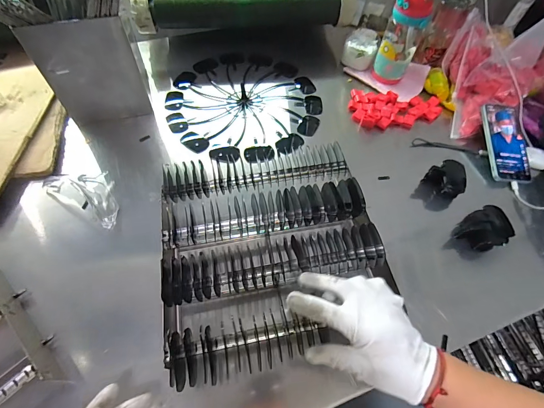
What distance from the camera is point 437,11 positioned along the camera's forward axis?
0.643 metres

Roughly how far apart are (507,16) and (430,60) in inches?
8.61

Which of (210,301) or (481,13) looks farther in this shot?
(481,13)

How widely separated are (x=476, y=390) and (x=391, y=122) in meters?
0.496

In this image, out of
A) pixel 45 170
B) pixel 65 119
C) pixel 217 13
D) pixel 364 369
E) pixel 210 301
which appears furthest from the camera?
pixel 217 13

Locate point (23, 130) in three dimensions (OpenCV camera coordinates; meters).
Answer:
(-0.459, -0.136, 0.577)

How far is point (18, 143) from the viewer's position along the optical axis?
0.565m

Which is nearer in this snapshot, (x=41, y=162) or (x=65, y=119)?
(x=41, y=162)

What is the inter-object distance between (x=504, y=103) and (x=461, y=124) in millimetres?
95

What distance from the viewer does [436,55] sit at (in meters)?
0.695

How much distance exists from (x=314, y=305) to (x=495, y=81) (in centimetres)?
63.1

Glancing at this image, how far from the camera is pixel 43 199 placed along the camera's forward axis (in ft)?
1.735

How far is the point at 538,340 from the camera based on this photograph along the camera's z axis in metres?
0.664

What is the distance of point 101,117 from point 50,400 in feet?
1.553

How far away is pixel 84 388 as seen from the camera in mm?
400

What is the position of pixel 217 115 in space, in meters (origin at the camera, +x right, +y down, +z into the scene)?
(-0.116, -0.188, 0.661)

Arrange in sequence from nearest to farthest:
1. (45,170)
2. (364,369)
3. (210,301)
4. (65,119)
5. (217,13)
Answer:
(364,369)
(210,301)
(45,170)
(65,119)
(217,13)

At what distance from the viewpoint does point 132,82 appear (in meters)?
0.573

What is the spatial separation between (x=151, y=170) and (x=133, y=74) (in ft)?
0.572

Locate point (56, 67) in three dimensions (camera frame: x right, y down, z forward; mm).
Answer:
(-358, -227, 519)

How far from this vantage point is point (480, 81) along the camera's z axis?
25.77 inches

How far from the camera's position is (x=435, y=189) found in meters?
0.573

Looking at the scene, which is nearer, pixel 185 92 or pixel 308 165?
pixel 308 165
